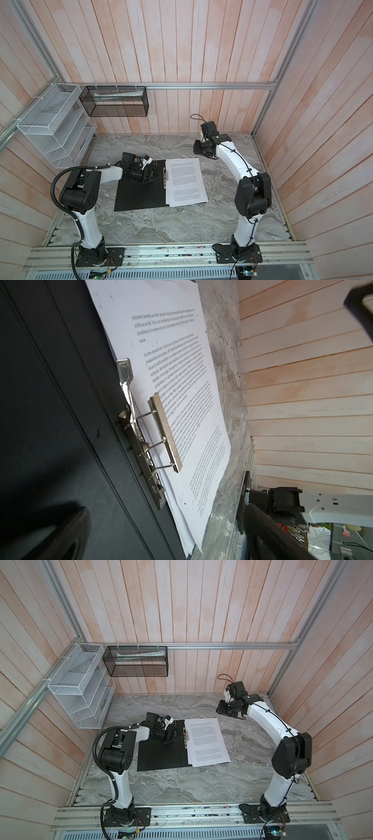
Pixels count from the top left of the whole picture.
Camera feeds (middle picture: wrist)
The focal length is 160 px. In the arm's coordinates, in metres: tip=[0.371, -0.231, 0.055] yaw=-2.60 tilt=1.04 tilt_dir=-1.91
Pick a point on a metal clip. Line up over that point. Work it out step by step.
Metal clip: pixel (164, 432)
Spot straight below the gripper: (121, 500)
Offset right in the image ≈ 0.021 m
Offset up in the image ≈ 0.048 m
Image right, in the arm's axes = (cos(yaw), sin(yaw)) = (cos(-2.60), sin(-2.60)) = (-0.857, -0.516)
Image up, in the arm's axes = (-sin(yaw), cos(yaw)) = (0.516, -0.857)
Move = offset right · image right + offset up · image up = 0.021 · (-0.857, -0.516) + 0.048 · (0.516, -0.857) = (0.007, -0.052) m
Goal = tip + move = (0.371, -0.231) + (0.007, -0.052) = (0.378, -0.283) m
Length of the move = √(0.007² + (-0.052)²) = 0.052 m
Already lined up (within 0.02 m)? 0.052 ≥ 0.02, so no
